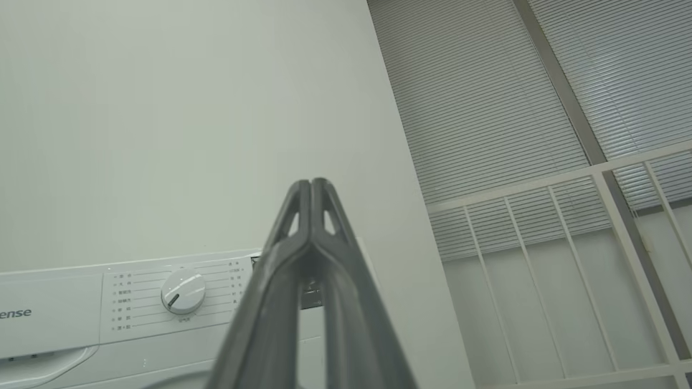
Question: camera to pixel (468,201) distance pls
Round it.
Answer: Approximately 168 cm.

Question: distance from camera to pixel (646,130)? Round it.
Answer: Approximately 145 cm.

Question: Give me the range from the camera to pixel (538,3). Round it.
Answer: Approximately 162 cm.

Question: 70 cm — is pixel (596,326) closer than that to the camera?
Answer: No.

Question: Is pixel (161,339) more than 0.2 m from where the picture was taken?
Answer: Yes.

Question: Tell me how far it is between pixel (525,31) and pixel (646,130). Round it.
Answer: Approximately 66 cm.

